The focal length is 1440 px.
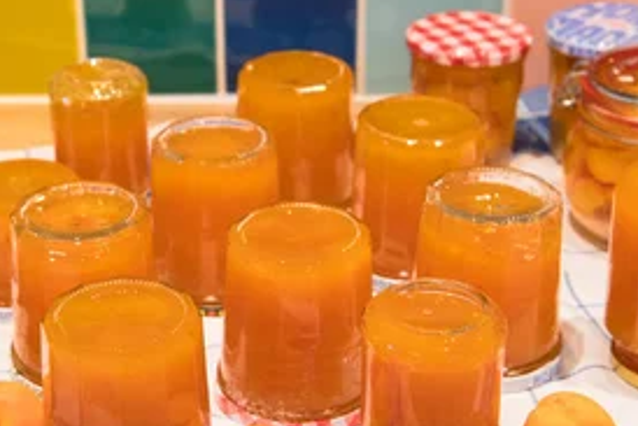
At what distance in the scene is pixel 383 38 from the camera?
1.53 meters

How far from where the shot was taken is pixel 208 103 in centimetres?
156

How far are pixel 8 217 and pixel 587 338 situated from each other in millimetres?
474

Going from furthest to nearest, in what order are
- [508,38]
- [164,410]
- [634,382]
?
[508,38], [634,382], [164,410]

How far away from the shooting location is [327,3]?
151 cm

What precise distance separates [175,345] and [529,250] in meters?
0.29

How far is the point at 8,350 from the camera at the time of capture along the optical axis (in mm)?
1132

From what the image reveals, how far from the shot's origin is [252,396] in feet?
3.46

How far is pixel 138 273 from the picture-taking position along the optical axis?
3.56 ft

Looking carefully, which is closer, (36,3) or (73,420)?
(73,420)

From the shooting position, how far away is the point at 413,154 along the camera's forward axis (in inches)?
46.8

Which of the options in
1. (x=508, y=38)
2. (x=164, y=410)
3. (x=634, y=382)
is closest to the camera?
(x=164, y=410)

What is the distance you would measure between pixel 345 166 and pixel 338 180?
0.01m

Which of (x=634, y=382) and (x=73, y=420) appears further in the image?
(x=634, y=382)

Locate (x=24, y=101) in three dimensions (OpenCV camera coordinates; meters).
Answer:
(-0.32, -0.12, 1.56)

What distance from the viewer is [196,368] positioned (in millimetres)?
943

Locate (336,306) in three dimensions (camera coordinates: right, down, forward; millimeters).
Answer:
(12, 66, 1024)

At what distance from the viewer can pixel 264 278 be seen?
3.32ft

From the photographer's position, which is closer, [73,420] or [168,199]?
[73,420]

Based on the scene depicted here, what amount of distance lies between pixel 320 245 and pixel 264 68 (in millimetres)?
324

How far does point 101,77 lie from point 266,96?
0.15 m

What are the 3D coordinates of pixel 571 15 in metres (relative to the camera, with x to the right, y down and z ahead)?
(0.25, -0.19, 1.45)

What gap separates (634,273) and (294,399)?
0.27 m
